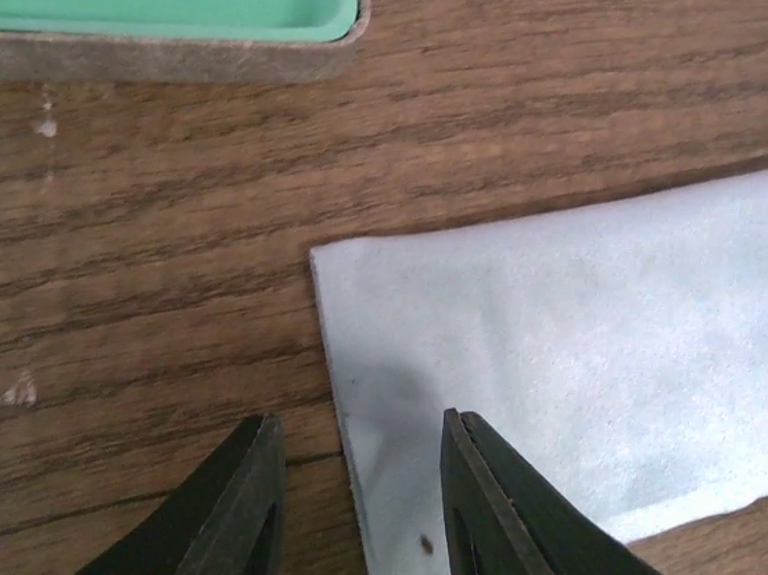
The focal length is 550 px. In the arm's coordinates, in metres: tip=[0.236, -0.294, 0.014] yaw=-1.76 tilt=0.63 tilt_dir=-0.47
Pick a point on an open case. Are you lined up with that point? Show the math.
Open case: at (135, 53)
Going straight down, the gripper lands at: (357, 439)
Error right in the image ≈ -0.040 m
Error up in the image ≈ 0.066 m
Image right, in the arm's axes = (cos(yaw), sin(yaw)) = (cos(-1.76), sin(-1.76)) = (-0.188, -0.982)
Image up, in the arm's axes = (-sin(yaw), cos(yaw)) = (0.982, -0.188)
Move = error right · image right + error up · image up = -0.040 · (-0.188, -0.982) + 0.066 · (0.982, -0.188) = (0.072, 0.027) m
Target = tip + move = (0.236, -0.294) + (0.072, 0.027) = (0.308, -0.267) m
Length of the move = √(0.072² + 0.027²) = 0.077 m
Lined up (within 0.02 m)? 0.077 ≥ 0.02, so no
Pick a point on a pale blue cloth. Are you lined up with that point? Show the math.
Pale blue cloth: at (577, 354)
Going straight down, the gripper lands at: (357, 439)
Error right in the image ≈ 0.046 m
Error up in the image ≈ 0.015 m
Image right, in the arm's axes = (cos(yaw), sin(yaw)) = (cos(-1.76), sin(-1.76)) = (-0.188, -0.982)
Image up, in the arm's axes = (-sin(yaw), cos(yaw)) = (0.982, -0.188)
Move = error right · image right + error up · image up = 0.046 · (-0.188, -0.982) + 0.015 · (0.982, -0.188) = (0.006, -0.048) m
Target = tip + move = (0.236, -0.294) + (0.006, -0.048) = (0.242, -0.342) m
Length of the move = √(0.006² + (-0.048)²) = 0.048 m
Lined up (within 0.02 m)? 0.048 ≥ 0.02, so no
